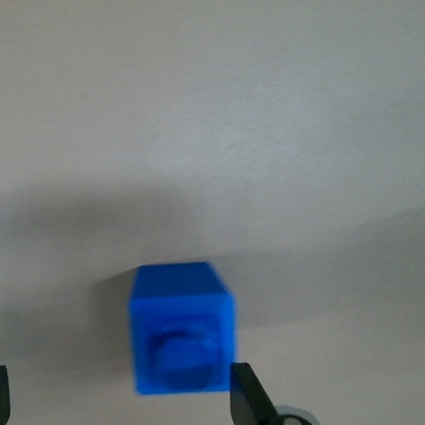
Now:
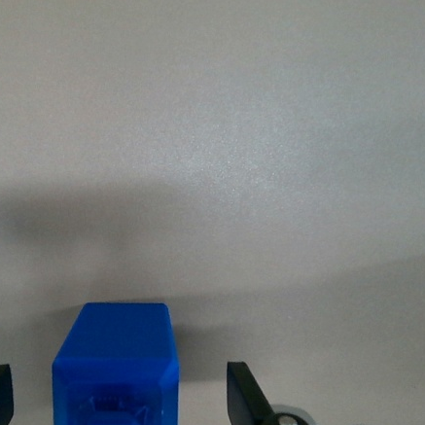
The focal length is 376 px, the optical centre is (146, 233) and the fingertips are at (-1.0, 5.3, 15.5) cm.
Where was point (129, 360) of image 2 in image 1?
[193, 297]
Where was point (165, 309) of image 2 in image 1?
[211, 265]
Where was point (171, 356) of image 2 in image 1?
[225, 293]
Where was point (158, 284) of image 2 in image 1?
[199, 247]
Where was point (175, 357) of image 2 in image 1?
[229, 294]
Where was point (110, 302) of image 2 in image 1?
[160, 264]
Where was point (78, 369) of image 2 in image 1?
[151, 308]
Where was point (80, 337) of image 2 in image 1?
[144, 287]
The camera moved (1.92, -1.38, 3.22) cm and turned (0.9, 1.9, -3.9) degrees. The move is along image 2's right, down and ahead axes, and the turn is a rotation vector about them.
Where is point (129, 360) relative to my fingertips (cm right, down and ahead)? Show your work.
Same point in image 1: (193, 297)
Lens distortion: small
Corrected for the turn = (193, 297) rotated by (-0.9, -1.9, 3.9) degrees = (176, 305)
Shift in y = 305 - 360 = -55 px
Pixels from centre = 305 - 233 = 72 px
Depth = (focal length * move down - pixels from centre * move ahead) / shift = (376 * (-1.38) - 72 * 3.22) / (-55) = (-518.88 - 231.84) / (-55) = -750.72 / (-55) = 13.6 cm
Right of the camera = (x - centre x) * depth / focal length = (129 - 146) * 13.6 / 376 = -0.6 cm
Down from the camera = (y - centre y) * depth / focal length = (360 - 233) * 13.6 / 376 = 4.6 cm
Offset = (right, down, depth) - fingertips = (-0.6, 4.6, 13.6) - (-1.0, 5.3, 15.5) = (0.4, -0.7, -1.9) cm
Is that point where the fingertips would close? yes
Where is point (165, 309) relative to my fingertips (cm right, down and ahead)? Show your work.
Same point in image 1: (211, 265)
Lens distortion: small
Corrected for the turn = (211, 265) rotated by (-0.9, -1.9, 3.9) degrees = (196, 275)
Shift in y = 275 - 309 = -34 px
Pixels from centre = 275 - 233 = 42 px
Depth = (focal length * move down - pixels from centre * move ahead) / shift = (376 * (-1.38) - 42 * 3.22) / (-34) = (-518.88 - 135.24) / (-34) = -654.12 / (-34) = 19.2 cm
Right of the camera = (x - centre x) * depth / focal length = (165 - 146) * 19.2 / 376 = 1.0 cm
Down from the camera = (y - centre y) * depth / focal length = (309 - 233) * 19.2 / 376 = 3.9 cm
Offset = (right, down, depth) - fingertips = (1.0, 3.9, 19.2) - (-1.0, 5.3, 15.5) = (2.0, -1.4, 3.7) cm
Is that point where the fingertips would close? no
